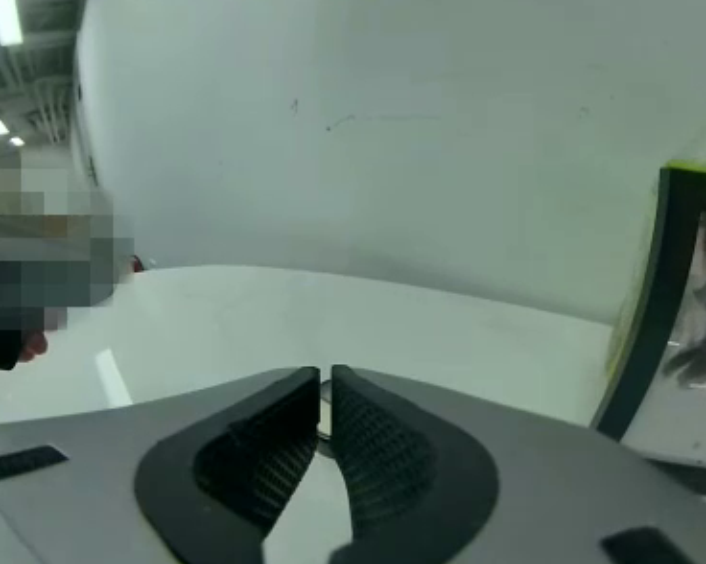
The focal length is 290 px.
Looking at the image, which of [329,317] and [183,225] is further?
[183,225]

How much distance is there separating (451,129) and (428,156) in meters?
0.035

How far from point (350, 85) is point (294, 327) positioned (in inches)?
10.56

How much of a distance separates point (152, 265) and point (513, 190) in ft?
5.259

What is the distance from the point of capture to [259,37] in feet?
1.039

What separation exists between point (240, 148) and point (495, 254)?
0.432 meters

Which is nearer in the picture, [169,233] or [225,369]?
[225,369]

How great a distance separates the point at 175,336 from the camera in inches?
10.81

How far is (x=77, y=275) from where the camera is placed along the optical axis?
0.099 meters

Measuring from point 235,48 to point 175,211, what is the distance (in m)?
0.591

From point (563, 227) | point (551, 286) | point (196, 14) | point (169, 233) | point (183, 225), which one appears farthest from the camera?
point (169, 233)

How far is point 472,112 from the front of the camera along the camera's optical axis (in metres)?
0.221

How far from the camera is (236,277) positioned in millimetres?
387

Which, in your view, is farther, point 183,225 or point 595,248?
point 183,225

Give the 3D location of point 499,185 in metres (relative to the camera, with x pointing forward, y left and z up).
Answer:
(0.238, -0.133, 0.082)

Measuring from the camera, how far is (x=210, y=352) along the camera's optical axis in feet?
0.833

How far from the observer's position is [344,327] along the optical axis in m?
0.276

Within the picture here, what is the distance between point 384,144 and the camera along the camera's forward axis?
0.946 ft

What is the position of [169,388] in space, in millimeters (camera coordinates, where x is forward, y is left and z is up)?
(215, 148, -93)

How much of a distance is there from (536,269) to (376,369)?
169mm

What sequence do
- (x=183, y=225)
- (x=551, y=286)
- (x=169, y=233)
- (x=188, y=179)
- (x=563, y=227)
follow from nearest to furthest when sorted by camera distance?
(x=563, y=227)
(x=551, y=286)
(x=188, y=179)
(x=183, y=225)
(x=169, y=233)

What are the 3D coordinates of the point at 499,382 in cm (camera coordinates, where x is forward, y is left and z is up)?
(20.0, -10.4, -7.4)

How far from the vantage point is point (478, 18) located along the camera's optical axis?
6.92 inches
